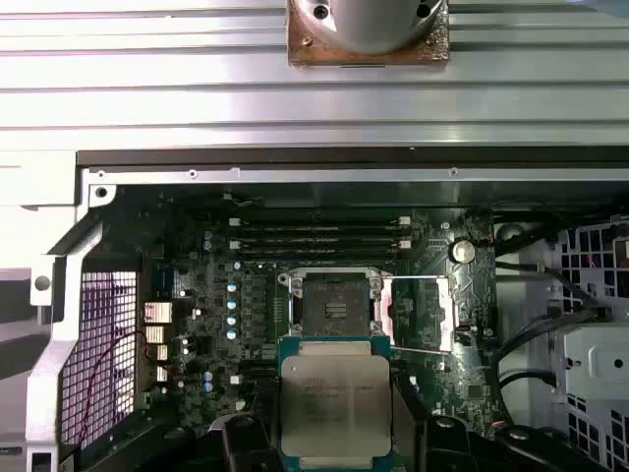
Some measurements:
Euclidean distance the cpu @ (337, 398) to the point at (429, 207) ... 24.2 centimeters
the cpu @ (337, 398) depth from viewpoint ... 15.0 centimeters
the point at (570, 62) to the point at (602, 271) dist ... 21.3 centimeters
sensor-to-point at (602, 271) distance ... 30.0 centimeters
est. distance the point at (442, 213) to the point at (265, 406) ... 27.2 centimeters
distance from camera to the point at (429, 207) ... 35.3 centimeters
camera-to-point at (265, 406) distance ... 12.7 centimeters
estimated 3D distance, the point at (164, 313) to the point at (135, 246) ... 6.8 centimeters
